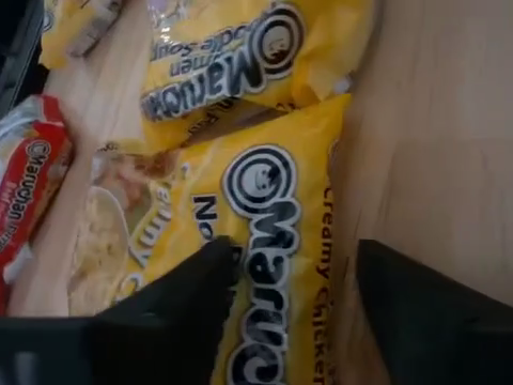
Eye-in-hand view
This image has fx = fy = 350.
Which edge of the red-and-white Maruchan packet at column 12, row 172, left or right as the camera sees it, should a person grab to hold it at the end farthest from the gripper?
Left
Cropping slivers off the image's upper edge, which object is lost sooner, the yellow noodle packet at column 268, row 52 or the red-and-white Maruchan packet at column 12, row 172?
The yellow noodle packet
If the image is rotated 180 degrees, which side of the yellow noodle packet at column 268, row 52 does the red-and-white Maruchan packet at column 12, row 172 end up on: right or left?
Right
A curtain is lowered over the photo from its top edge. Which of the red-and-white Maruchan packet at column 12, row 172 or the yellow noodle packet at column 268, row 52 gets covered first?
The yellow noodle packet
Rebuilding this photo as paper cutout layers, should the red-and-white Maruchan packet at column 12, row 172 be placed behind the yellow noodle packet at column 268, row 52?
Yes
